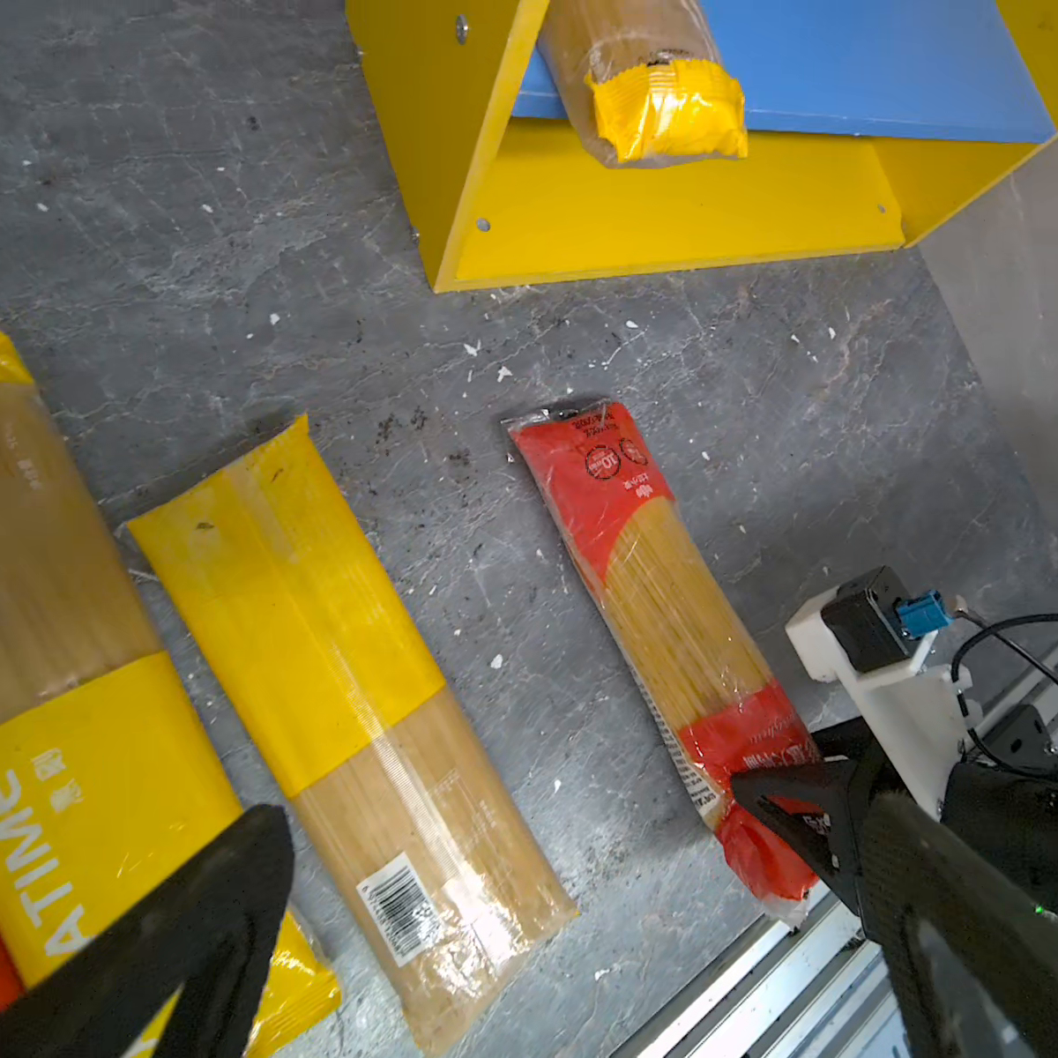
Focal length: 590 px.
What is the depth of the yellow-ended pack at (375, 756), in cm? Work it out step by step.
True size ≈ 25.9 cm
Edge pixels: (217, 473), (504, 987)
Apparent size = √((504 − 217)² + (987 − 473)²) = 589 px
Depth = focal length × true size / apparent size = 590 × 25.9 / 589 = 25.9 cm
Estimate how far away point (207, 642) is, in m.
0.267
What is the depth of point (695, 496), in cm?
41.9
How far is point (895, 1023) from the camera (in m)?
0.378
